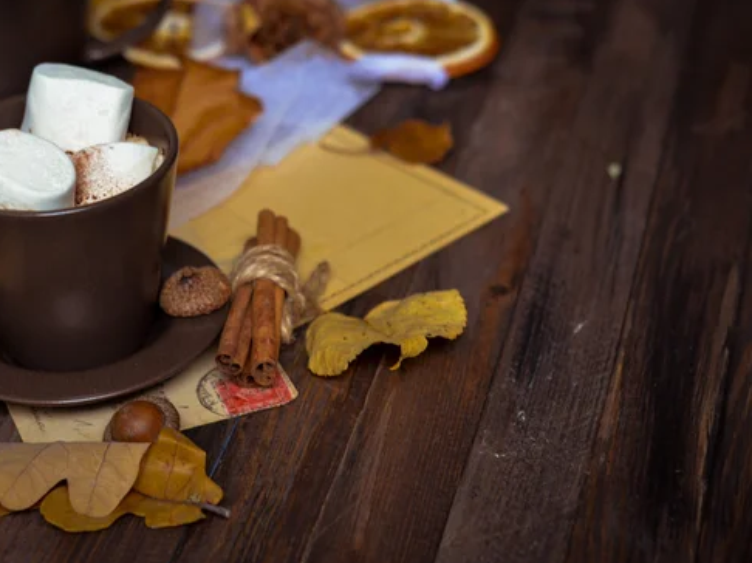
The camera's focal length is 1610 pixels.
depth order the bundle of cinnamon sticks near (257,313) vs the dried orange slice near (423,31) - farther: the dried orange slice
the cinnamon stick near (265,313) distance from viewpoint: 21 inches
the brown saucer near (78,387) depth (from camera): 20 inches
line length the kraft paper envelope near (331,228) to the point at (109,225): 5 inches
depth reading for the brown ceramic mug near (47,254): 19 inches
the kraft paper envelope near (331,228) depth estimate: 23 inches
the point at (717,175) z-depth: 24 inches
